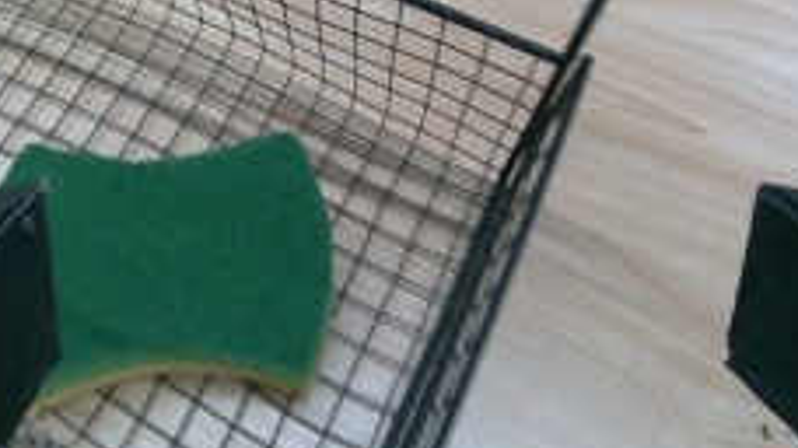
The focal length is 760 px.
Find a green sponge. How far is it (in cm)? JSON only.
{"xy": [190, 246], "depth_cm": 21.6}
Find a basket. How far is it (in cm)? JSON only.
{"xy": [124, 29], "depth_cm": 28.2}
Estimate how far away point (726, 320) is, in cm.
23.9
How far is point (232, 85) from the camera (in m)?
0.275
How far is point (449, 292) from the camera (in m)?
0.240
